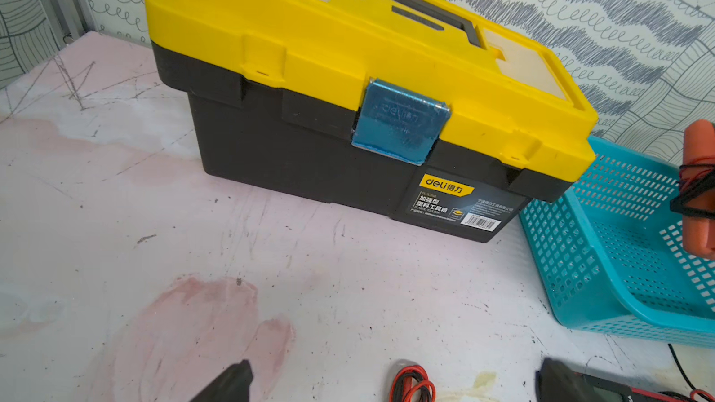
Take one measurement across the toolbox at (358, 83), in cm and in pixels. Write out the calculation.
Physical size: about 33.3 cm
Opposite edges: (149, 31), (587, 140)
Size in pixels = sqrt((587 - 149)^2 + (140 - 31)^2) = 451 px
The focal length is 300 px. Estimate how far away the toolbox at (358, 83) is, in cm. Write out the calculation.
Distance from the camera = focal length * physical size / size in pixels = 300 * 33.3 / 451 = 22.2 cm
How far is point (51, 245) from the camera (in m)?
0.228
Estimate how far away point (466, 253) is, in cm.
36.2
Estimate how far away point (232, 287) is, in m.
0.253
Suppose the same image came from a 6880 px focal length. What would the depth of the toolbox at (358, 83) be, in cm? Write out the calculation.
Distance from the camera = focal length * physical size / size in pixels = 6880 * 33.3 / 451 = 508.0 cm
